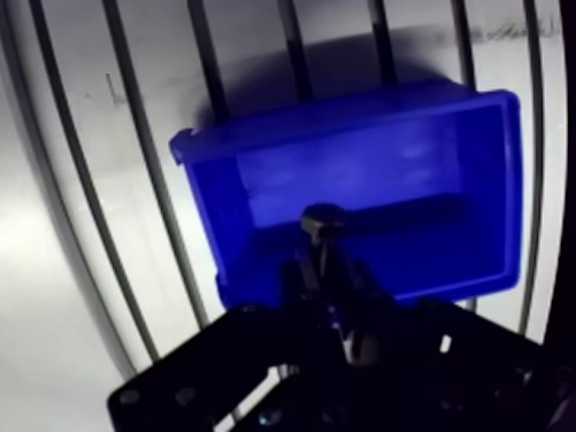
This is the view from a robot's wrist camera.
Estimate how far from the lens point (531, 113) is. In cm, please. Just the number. 24.7
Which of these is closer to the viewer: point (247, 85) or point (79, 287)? point (247, 85)
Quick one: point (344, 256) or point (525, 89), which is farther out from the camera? point (525, 89)
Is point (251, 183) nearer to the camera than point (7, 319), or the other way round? point (251, 183)
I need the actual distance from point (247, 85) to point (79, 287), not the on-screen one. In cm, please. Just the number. 18.9
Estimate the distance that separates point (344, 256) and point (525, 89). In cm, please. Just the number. 17.7
